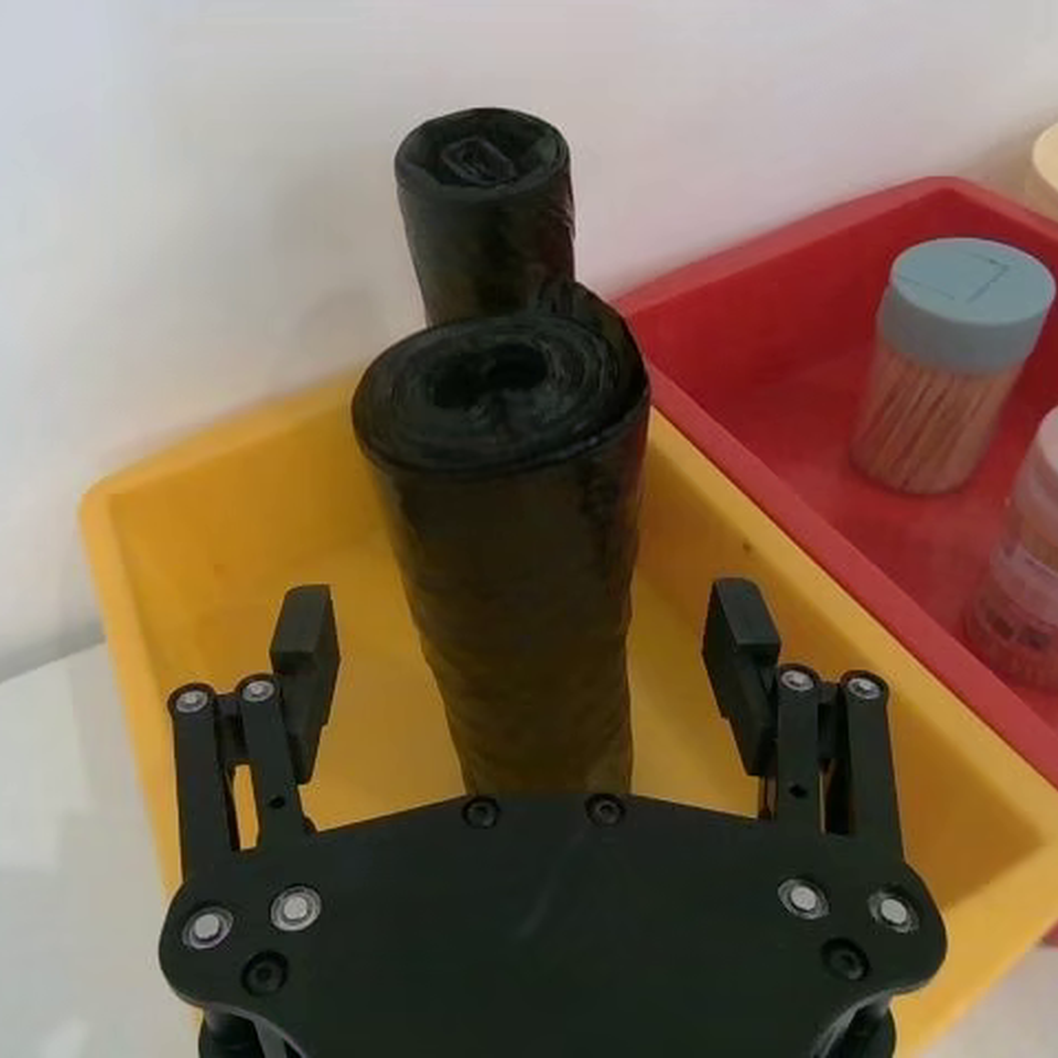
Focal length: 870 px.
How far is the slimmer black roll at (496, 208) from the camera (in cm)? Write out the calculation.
Actual size ≈ 4.3 cm
Endpoints: (404, 224), (572, 196)
Apparent size = √((572 − 404)² + (224 − 196)²) = 170 px
Depth = focal length × actual size ÷ apparent size = 870 × 4.3 ÷ 170 = 22.0 cm
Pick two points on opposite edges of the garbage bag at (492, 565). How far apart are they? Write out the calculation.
Actual size ≈ 4.8 cm
Endpoints: (407, 592), (636, 521)
Apparent size = √((636 − 407)² + (592 − 521)²) = 240 px
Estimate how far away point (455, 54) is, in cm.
27.1
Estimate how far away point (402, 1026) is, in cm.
9.4
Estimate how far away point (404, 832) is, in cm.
11.6
